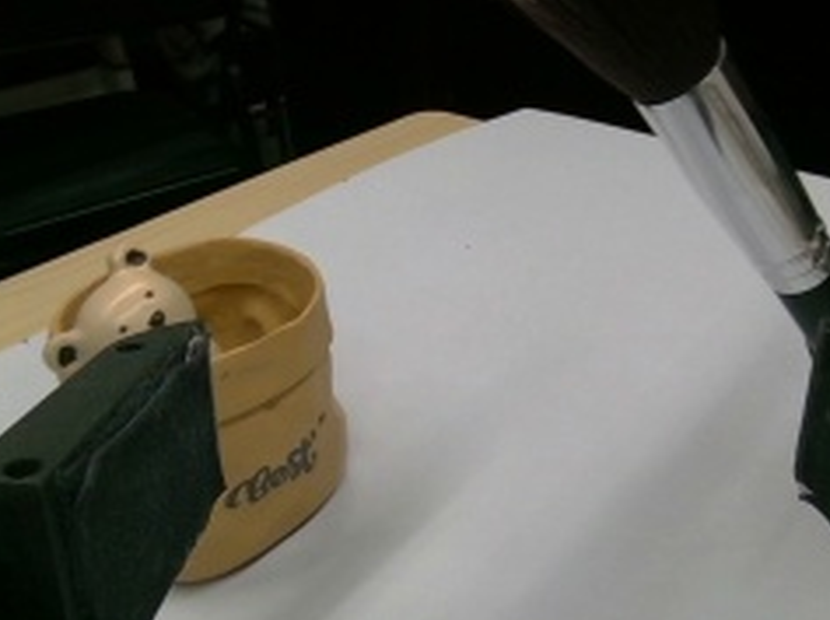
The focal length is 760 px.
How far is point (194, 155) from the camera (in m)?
1.097
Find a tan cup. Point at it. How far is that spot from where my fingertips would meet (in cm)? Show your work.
Where the fingertips would meet: pixel (527, 411), depth ≈ 11.4 cm
Tan cup: pixel (246, 281), depth ≈ 25.2 cm
Forward = object depth - fingertip depth = 25.2 - 11.4 = 13.8 cm
Right of the fingertips ≈ -8.1 cm
Down from the fingertips ≈ -3.4 cm
Total distance = sqrt(forward^2 + right^2 + down^2) = sqrt(13.8^2 + (-8.1)^2 + (-3.4)^2) = 16.4 cm
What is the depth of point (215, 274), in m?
0.251
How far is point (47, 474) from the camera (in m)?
0.066
